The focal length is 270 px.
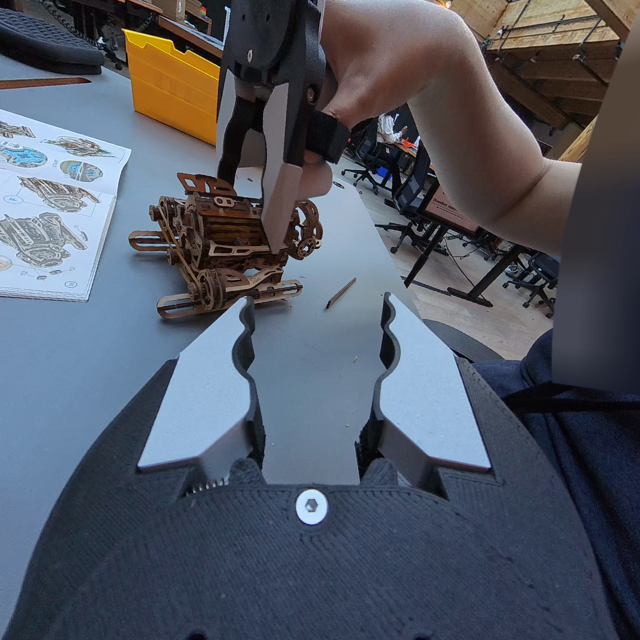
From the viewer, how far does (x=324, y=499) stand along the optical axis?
0.169ft

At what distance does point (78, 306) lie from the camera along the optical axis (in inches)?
7.06

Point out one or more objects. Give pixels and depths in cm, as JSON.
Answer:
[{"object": "thin wooden stick", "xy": [341, 292], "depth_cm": 32.3}, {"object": "grey table", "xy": [86, 363], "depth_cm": 15.7}, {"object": "open instruction booklet", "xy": [51, 208], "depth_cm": 21.8}, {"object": "wooden model", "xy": [225, 242], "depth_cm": 20.2}, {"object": "yellow bin", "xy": [173, 86], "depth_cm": 45.2}]

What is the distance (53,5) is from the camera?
116.47 inches

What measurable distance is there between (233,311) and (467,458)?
0.096m

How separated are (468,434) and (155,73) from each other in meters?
0.648

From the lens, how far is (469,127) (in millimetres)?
228

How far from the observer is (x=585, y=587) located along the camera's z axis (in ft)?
0.143

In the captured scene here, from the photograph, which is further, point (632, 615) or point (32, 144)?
point (32, 144)

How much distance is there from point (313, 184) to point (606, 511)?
12.18 inches

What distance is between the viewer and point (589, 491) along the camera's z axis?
19.9cm

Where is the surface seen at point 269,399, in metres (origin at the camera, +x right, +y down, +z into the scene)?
(-0.036, 0.056, 0.190)

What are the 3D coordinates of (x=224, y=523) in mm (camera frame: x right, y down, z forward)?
(-17, 36, 48)

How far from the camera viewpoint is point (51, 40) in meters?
0.435

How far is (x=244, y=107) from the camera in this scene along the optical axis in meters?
0.201

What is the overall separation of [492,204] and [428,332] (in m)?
0.264

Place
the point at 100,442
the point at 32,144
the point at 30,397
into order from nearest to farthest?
the point at 100,442 → the point at 30,397 → the point at 32,144

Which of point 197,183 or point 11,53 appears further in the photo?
point 11,53
